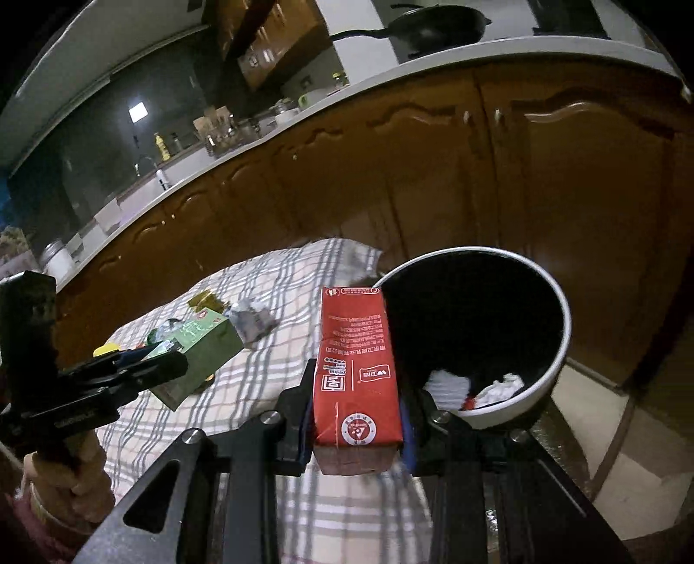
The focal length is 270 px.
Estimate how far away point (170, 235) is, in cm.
124.0
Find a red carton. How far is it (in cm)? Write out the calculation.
Location: (355, 386)
Edges: (314, 381), (396, 380)
Size in pixels = √((396 − 314)² + (381 − 380)²) = 82 px
True size ≈ 3.1 cm
Distance = focal length × true size ÷ size in pixels = 270 × 3.1 ÷ 82 = 10.2 cm
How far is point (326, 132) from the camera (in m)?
0.830
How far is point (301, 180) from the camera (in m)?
1.247
